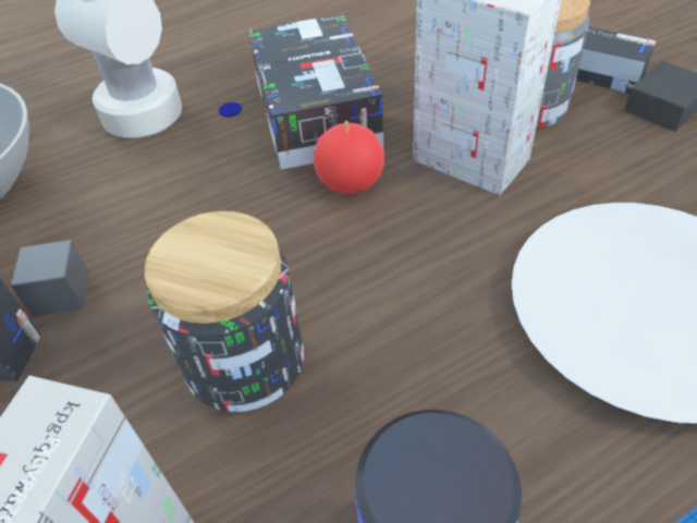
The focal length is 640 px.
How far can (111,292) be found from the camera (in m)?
0.513

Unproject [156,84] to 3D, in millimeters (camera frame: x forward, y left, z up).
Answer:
(647, 195, 180)

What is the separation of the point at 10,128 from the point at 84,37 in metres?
0.121

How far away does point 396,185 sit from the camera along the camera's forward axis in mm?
579

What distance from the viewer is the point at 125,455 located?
281 millimetres

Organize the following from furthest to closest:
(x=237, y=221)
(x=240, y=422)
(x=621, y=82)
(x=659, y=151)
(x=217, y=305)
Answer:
(x=621, y=82) > (x=659, y=151) > (x=240, y=422) > (x=237, y=221) > (x=217, y=305)

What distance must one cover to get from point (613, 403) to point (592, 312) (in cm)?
8.3

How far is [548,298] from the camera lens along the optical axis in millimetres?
471

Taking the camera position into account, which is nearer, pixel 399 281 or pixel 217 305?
pixel 217 305

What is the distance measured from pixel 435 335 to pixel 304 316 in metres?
0.100

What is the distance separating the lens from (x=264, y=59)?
618mm

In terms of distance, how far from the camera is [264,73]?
23.65 inches

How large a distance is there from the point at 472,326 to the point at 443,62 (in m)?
0.210

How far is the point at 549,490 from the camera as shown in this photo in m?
0.387

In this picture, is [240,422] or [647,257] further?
[647,257]

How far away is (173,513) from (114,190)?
0.350m

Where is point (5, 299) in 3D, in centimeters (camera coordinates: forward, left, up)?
(44.3, 23.8, -2.6)

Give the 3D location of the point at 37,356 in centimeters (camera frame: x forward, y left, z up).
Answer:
(47.5, 23.2, -7.1)

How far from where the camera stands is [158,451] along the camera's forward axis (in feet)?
1.372

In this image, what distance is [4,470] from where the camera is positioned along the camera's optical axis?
24.0 cm

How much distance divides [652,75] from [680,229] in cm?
19.7

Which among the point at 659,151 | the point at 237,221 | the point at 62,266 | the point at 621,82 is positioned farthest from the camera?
the point at 621,82

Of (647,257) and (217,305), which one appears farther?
(647,257)
